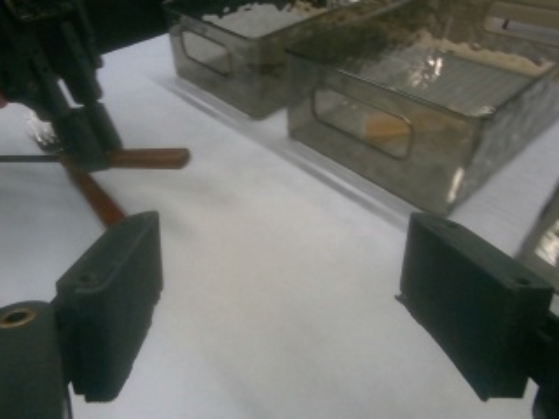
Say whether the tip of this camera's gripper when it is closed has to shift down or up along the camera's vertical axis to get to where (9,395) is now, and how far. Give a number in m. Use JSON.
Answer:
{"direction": "down", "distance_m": 0.017}

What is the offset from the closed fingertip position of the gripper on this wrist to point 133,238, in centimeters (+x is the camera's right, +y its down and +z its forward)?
(-3.1, 0.0, -3.3)

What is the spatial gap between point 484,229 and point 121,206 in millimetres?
251

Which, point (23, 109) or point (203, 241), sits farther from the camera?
point (23, 109)

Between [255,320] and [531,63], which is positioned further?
[531,63]

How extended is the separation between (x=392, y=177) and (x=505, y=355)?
0.206 m

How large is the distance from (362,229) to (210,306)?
0.111 metres

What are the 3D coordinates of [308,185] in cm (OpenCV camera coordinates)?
(2.1, -1.8, 29.0)

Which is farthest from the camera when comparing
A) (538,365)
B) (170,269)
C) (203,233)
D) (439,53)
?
(439,53)

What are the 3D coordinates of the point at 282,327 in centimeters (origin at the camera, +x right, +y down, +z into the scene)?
(0.1, 6.4, 20.5)

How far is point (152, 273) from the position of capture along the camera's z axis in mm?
88

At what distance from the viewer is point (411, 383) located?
185mm

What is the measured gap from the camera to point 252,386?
7.18 inches

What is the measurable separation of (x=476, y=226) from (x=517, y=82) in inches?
8.79

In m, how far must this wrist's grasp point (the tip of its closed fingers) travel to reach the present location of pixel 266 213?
0.156

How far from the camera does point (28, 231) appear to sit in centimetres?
25.7

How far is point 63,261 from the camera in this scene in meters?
0.238

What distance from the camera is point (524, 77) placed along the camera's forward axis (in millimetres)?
405

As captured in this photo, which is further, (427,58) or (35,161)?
(427,58)

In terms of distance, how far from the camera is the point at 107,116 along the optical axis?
0.253 meters

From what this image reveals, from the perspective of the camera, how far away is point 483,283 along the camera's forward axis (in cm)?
7.6

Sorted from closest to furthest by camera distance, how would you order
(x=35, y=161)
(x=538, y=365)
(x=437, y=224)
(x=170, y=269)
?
(x=538, y=365), (x=437, y=224), (x=170, y=269), (x=35, y=161)

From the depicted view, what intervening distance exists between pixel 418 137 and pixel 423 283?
164 mm

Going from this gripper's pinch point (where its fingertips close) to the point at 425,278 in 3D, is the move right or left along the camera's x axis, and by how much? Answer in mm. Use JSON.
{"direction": "right", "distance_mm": 35}

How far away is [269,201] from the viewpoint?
278 millimetres

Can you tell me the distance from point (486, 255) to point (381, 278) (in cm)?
15.2

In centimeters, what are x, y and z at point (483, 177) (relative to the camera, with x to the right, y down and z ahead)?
(13.8, -2.2, 27.0)
